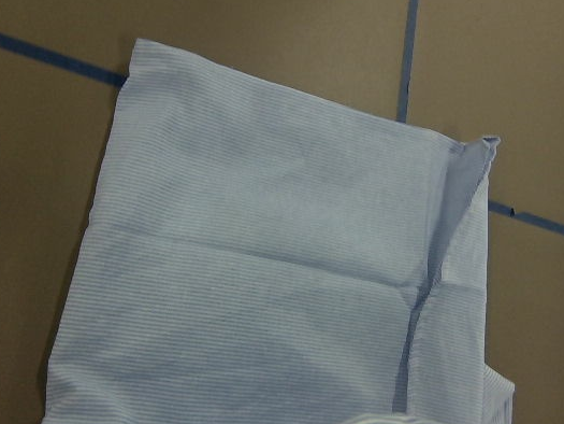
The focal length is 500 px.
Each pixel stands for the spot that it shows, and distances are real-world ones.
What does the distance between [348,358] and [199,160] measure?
7.04 inches

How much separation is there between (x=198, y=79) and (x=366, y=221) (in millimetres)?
167

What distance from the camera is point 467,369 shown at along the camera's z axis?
1.247 ft

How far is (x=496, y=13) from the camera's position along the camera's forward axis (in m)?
0.507

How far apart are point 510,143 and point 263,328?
0.994ft

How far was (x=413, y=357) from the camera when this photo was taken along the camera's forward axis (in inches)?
14.97

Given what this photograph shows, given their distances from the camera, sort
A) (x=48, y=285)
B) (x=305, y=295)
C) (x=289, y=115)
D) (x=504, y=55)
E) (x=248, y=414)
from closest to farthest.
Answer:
(x=48, y=285) < (x=248, y=414) < (x=305, y=295) < (x=289, y=115) < (x=504, y=55)

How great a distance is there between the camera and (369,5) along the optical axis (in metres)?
0.450

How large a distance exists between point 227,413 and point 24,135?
223 millimetres

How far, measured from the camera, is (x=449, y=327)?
390mm

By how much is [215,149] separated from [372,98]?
0.149m

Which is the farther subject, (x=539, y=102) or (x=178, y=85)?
(x=539, y=102)

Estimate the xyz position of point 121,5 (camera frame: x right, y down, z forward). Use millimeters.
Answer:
(-117, -151, 368)

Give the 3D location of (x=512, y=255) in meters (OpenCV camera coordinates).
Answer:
(0.207, 0.039, 0.444)

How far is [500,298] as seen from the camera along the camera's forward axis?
1.404 feet

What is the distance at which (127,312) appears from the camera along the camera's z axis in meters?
0.317

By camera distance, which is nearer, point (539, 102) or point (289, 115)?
point (289, 115)

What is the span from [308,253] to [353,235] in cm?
4.1

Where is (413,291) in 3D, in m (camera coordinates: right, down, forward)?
(0.104, 0.063, 0.394)

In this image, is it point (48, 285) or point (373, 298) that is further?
point (373, 298)

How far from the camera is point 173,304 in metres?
0.327

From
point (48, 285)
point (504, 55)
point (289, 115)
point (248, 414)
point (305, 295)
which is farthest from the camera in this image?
point (504, 55)

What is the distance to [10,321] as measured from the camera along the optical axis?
0.984 ft
